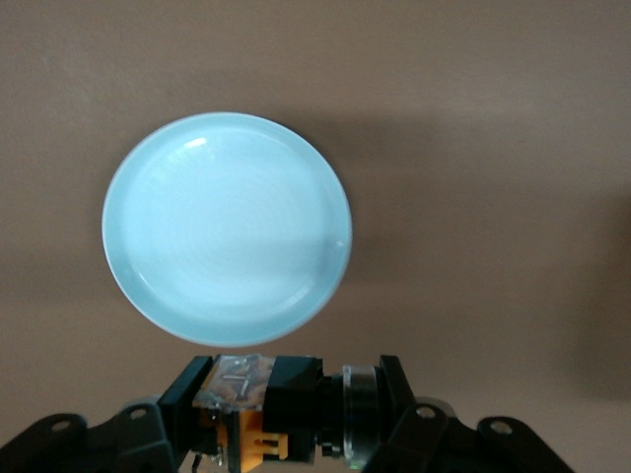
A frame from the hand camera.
* **the light blue plate width (real) (inches):** 7.3
* **the light blue plate camera distance (inches):** 11.8
